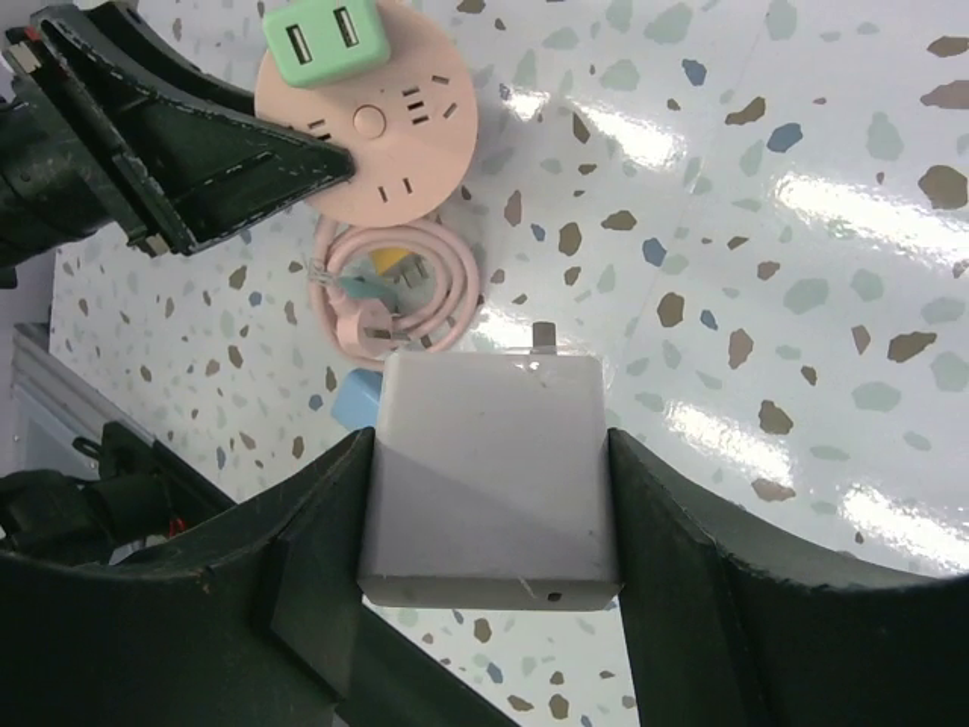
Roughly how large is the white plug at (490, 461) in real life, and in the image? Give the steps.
Actual size ≈ 5.5 cm
Opposite edges: (488, 609), (492, 353)
Size in pixels = √((492 − 488)² + (609 − 353)²) = 256 px
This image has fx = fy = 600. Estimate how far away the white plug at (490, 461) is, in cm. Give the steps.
Depth = focal length × actual size ÷ size in pixels = 600 × 5.5 ÷ 256 = 12.9 cm
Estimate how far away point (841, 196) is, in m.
0.278
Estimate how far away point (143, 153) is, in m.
0.245
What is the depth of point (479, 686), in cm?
43.0
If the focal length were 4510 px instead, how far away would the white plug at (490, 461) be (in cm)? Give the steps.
Depth = focal length × actual size ÷ size in pixels = 4510 × 5.5 ÷ 256 = 96.9 cm
